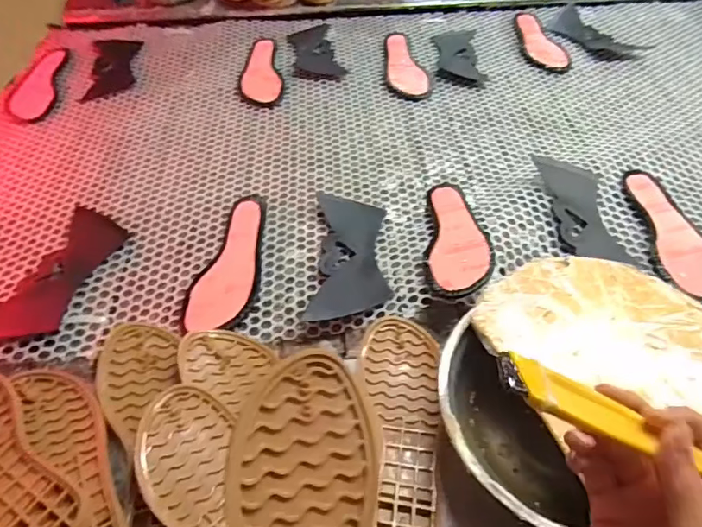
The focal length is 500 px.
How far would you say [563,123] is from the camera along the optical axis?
0.80m

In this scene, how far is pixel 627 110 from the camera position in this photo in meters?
0.82

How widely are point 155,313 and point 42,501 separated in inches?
9.09

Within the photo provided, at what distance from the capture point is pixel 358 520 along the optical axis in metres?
0.28

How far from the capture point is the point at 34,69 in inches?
35.88

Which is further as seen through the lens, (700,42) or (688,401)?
(700,42)

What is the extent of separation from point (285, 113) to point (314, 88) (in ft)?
0.28

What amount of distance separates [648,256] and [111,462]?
621 mm

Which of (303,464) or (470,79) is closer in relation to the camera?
(303,464)

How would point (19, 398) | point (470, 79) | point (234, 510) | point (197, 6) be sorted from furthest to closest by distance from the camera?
point (197, 6) > point (470, 79) > point (19, 398) > point (234, 510)

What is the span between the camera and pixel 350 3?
1063mm

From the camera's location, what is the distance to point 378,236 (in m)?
0.65

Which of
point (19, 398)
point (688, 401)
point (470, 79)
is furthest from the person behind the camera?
point (470, 79)

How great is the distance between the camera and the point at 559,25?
3.309ft

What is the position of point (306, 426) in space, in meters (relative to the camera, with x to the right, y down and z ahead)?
(-0.026, 0.094, 0.288)

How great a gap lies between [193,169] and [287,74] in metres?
0.29

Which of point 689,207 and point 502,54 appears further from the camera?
point 502,54

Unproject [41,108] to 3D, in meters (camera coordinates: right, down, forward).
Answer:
(-0.524, -0.264, 0.873)

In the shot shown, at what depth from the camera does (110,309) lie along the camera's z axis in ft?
1.93

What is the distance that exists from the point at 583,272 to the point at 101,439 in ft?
1.49

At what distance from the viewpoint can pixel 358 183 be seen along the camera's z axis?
2.361 feet

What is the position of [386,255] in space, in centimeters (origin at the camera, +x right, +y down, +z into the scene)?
(4.5, -1.0, 61.9)

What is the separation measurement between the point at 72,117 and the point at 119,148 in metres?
0.14
